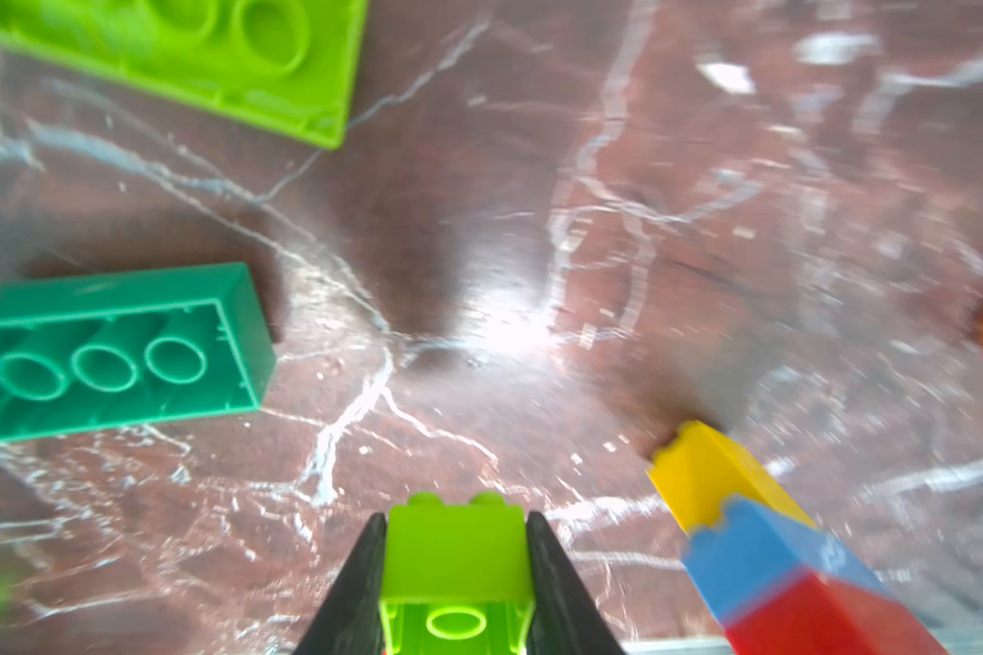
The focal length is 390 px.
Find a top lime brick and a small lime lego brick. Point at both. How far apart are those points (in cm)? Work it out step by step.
Top lime brick: pixel (239, 39), depth ≈ 7.5 cm
Small lime lego brick: pixel (458, 586), depth ≈ 7.6 cm
Offset in the image plane ≈ 10.8 cm
Depth offset = 7.6 - 7.5 = 0.1 cm
Straight-line distance = sqrt(offset in the image plane^2 + depth offset^2) = sqrt(10.8^2 + 0.1^2) = 10.8 cm
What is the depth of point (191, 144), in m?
0.09
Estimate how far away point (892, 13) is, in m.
0.10
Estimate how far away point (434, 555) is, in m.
0.08
